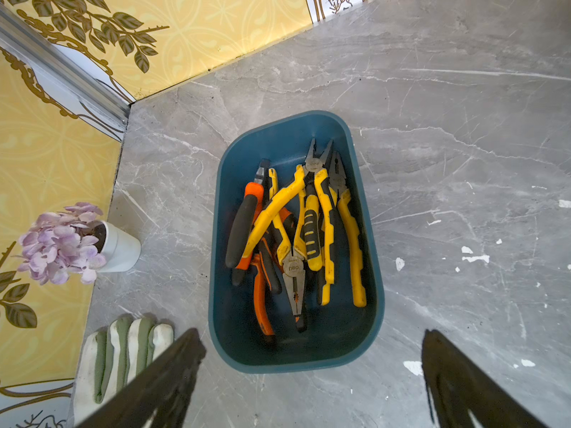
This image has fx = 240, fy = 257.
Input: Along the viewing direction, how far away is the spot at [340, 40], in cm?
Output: approx. 39.2 cm
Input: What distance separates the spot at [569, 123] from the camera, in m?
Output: approx. 0.224 m
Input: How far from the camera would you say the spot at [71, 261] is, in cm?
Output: approx. 31.0 cm
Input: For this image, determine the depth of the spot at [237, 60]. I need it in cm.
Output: approx. 48.0 cm
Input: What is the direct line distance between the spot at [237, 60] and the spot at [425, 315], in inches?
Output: approx. 20.2 in
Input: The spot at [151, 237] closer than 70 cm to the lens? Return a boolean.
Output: true
